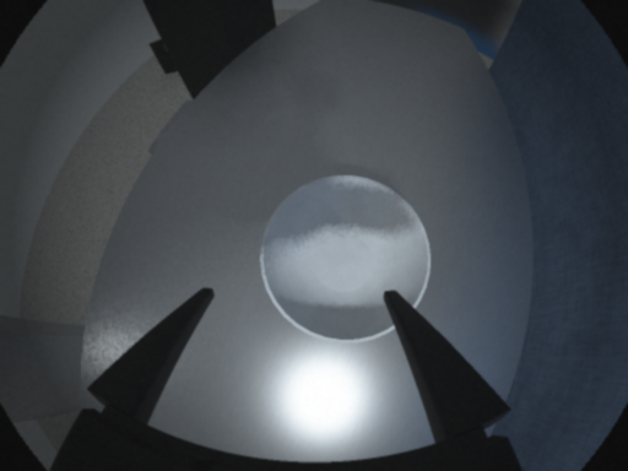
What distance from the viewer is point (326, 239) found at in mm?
241

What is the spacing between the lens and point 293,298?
20.1 cm

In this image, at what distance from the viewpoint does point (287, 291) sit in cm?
20.2

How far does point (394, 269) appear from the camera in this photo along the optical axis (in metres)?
0.217

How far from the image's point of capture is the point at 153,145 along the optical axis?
1127 millimetres

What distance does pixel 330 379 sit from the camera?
7.79 inches

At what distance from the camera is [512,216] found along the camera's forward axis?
0.245 metres

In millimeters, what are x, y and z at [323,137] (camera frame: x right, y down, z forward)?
(13, -137, 290)

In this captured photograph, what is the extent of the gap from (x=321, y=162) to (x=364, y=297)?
175 millimetres

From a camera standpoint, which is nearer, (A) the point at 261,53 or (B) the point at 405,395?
(B) the point at 405,395

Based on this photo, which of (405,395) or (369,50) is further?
(369,50)

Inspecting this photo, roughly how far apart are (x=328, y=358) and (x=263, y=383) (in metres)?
0.077

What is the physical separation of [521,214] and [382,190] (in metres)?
0.272

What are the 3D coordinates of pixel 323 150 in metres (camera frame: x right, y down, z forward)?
(0.012, -0.115, 0.283)

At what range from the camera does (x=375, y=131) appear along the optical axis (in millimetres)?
292

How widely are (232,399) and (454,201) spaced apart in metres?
0.370

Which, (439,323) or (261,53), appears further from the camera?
(261,53)

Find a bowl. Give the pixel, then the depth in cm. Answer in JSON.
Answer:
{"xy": [344, 258], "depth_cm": 23.4}
